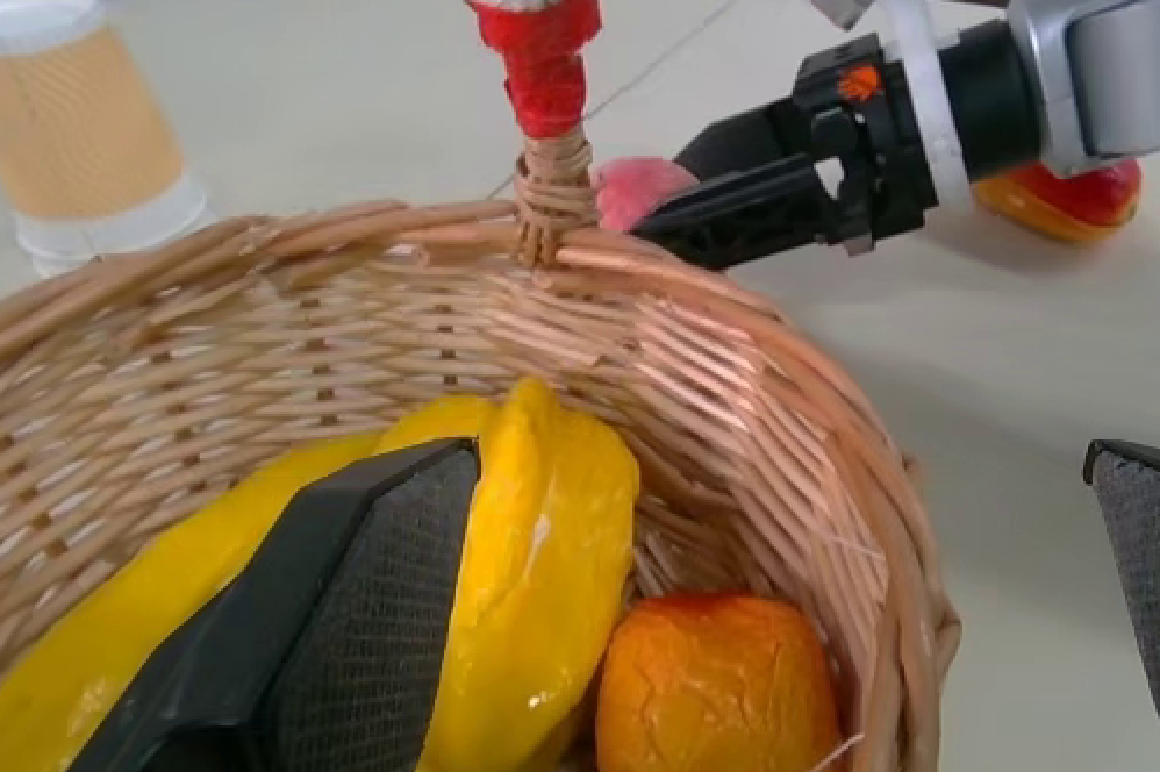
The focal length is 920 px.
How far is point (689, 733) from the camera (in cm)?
17.1
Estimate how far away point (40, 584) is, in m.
0.198
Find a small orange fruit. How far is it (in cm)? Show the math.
Location: (717, 722)
Edge pixels: (598, 725), (838, 725)
Apparent size = 838 - 598 = 240 px
Actual size ≈ 4.7 cm
Depth = focal length × actual size / apparent size = 920 × 4.7 / 240 = 18.0 cm
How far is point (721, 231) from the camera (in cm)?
28.9
